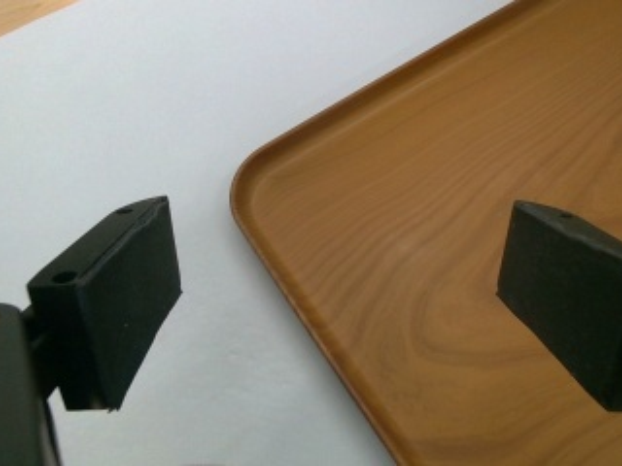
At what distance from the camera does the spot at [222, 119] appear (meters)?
The camera is 0.255m from the spot at [222, 119].
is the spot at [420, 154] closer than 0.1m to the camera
No.
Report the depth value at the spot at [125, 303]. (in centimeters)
That's 8.2cm.
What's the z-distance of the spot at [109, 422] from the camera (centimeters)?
18.2cm from the camera.
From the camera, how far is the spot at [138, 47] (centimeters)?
Maybe 29.3cm.
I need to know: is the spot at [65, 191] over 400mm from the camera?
No.
